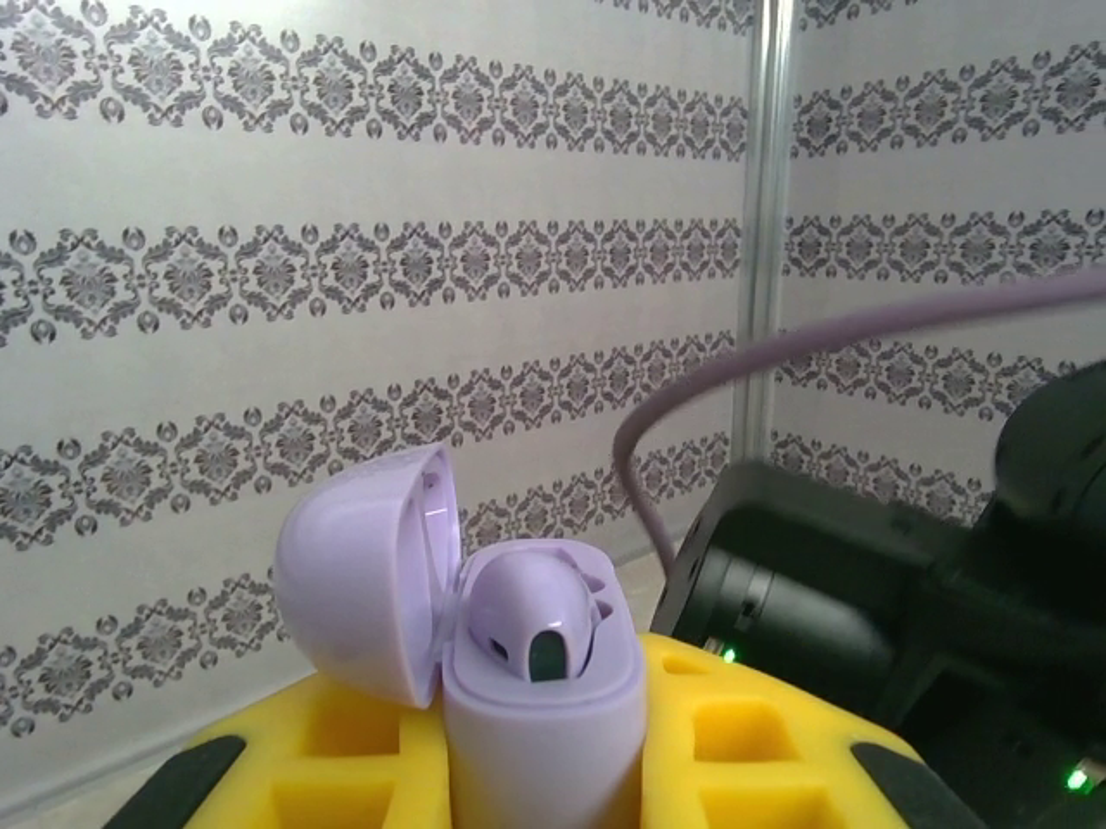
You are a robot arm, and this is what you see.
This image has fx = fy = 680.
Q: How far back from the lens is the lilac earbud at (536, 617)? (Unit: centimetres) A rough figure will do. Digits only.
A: 6
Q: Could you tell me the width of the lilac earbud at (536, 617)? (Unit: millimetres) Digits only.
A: 13
